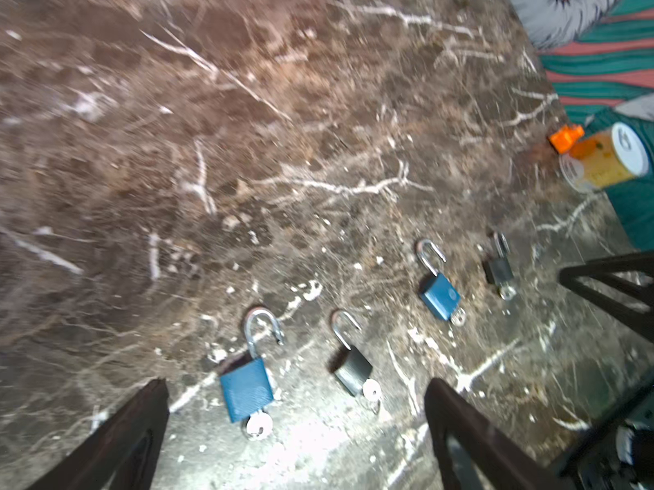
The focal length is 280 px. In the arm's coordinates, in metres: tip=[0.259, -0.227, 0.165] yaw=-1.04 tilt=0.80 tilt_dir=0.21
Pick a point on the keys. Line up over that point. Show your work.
Keys: at (259, 424)
Going straight down, the gripper lands at: (235, 351)
Gap right in the image ≈ 0.022 m
Gap up in the image ≈ -0.052 m
Image right, in the arm's axes = (cos(yaw), sin(yaw)) = (cos(-1.04), sin(-1.04)) = (0.506, -0.862)
Image up, in the arm's axes = (-sin(yaw), cos(yaw)) = (0.862, 0.506)
Move = gap right * image right + gap up * image up = 0.022 * (0.506, -0.862) + (-0.052) * (0.862, 0.506) = (-0.034, -0.045) m
Goal = tip + move = (0.259, -0.227) + (-0.034, -0.045) = (0.225, -0.272) m
Length of the move = sqrt((-0.034)^2 + (-0.045)^2) = 0.056 m
Lined up before the move (within 0.02 m)? 0.056 >= 0.02, so no
